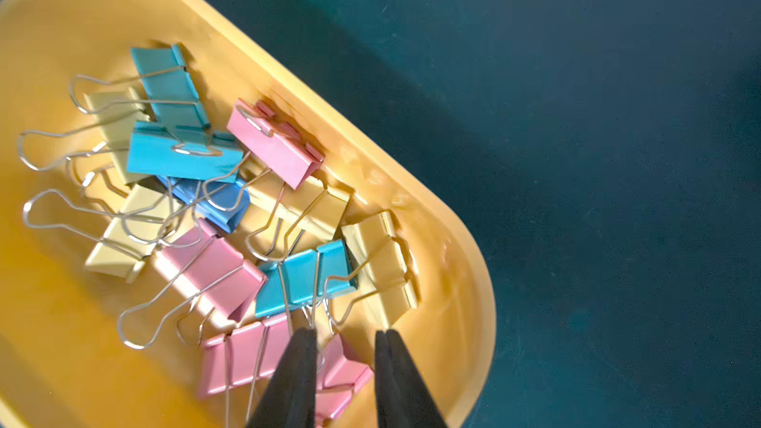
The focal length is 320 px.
<question>Sideways, where's the teal binder clip located at (200, 154) compared to the fingertips?</question>
<answer>Left 7.3 centimetres.</answer>
<question>Lateral offset, tool tip to the yellow clip located at (371, 243)?</question>
<answer>Right 2.0 centimetres.</answer>
<question>In the wrist cam, what up/down offset separates the end effector's pointing axis from the teal binder clip located at (200, 154)?</question>
<answer>Up 1.8 centimetres.</answer>
<question>Along the gripper's pointing direction, would the teal binder clip located at (200, 154) lie beyond a 4.7 centimetres advance?</question>
<answer>Yes.</answer>
